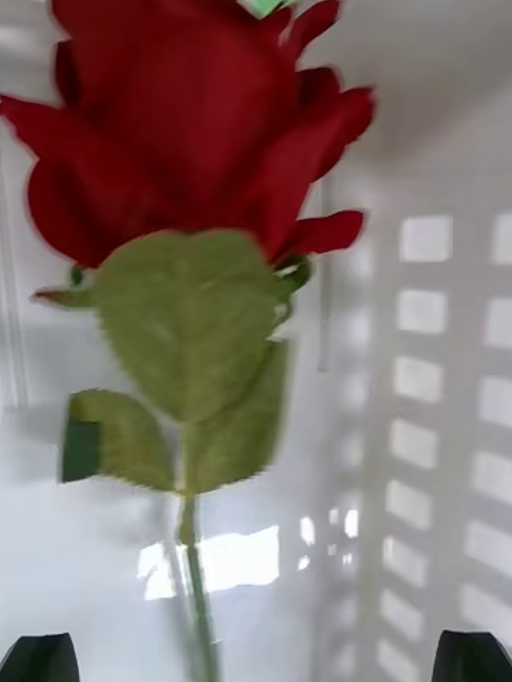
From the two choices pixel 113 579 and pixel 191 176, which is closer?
pixel 191 176

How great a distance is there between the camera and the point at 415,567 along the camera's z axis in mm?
215

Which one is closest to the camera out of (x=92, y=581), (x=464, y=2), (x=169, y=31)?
(x=169, y=31)

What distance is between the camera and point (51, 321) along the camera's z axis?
6.19 inches

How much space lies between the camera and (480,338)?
183 mm

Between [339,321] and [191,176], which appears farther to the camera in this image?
[339,321]

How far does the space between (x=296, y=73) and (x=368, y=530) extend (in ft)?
0.60

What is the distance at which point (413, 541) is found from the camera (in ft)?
0.70

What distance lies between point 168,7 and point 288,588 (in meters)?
0.20

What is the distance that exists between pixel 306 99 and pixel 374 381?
0.411 ft

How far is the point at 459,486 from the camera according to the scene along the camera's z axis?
0.20m

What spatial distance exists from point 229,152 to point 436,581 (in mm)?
176

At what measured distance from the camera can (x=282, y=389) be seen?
15.4cm

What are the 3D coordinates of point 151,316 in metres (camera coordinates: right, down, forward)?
(-0.024, -0.006, 0.129)

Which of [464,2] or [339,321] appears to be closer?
[464,2]

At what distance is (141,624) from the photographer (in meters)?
0.19

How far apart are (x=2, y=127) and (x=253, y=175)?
0.07 metres

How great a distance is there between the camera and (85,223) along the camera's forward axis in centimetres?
13.7

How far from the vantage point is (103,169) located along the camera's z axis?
11.9cm

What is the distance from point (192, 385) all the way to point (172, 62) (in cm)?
7.2

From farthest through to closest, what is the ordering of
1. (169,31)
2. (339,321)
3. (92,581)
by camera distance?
(339,321)
(92,581)
(169,31)

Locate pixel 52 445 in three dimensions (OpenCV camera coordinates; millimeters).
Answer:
(-61, 32, 163)

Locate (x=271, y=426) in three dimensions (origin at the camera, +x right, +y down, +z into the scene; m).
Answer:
(0.004, 0.024, 0.157)
